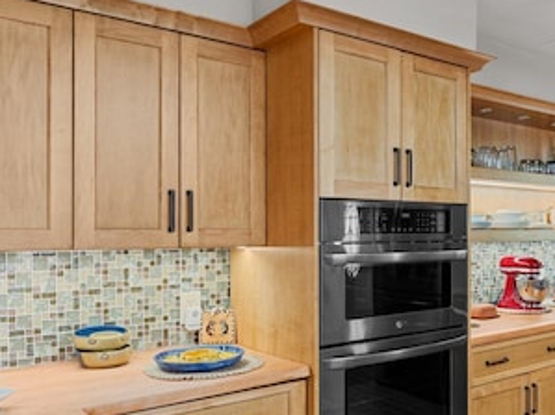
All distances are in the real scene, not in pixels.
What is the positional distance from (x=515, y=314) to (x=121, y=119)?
2374 mm

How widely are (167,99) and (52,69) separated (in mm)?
397

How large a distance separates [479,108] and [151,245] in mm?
2166

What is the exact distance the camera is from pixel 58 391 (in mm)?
2072

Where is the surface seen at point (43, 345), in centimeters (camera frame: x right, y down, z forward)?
(-87, 53, 249)

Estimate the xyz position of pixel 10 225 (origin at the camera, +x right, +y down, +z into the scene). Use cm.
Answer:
(-86, 6, 219)

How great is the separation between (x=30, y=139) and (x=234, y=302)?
108cm

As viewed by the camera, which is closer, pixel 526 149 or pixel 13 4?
pixel 13 4

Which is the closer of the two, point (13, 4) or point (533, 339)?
point (13, 4)

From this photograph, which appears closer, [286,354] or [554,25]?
[286,354]

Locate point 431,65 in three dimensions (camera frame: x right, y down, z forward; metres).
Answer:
(0.68, -0.62, 2.65)

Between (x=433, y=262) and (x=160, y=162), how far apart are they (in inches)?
46.5

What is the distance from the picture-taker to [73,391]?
2.06 m

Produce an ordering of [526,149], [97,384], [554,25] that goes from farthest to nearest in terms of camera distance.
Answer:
[526,149]
[554,25]
[97,384]

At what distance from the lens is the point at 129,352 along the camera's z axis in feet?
7.96

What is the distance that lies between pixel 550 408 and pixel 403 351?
3.81 ft

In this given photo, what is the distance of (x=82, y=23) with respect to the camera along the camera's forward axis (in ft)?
7.65

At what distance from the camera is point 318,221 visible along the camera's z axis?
7.56 feet

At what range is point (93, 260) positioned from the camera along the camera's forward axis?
2596 millimetres

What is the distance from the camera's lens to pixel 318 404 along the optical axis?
7.42 ft

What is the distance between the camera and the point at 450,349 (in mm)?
2596

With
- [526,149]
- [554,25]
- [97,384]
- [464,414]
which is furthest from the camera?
[526,149]

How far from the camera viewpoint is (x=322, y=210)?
2.32 meters
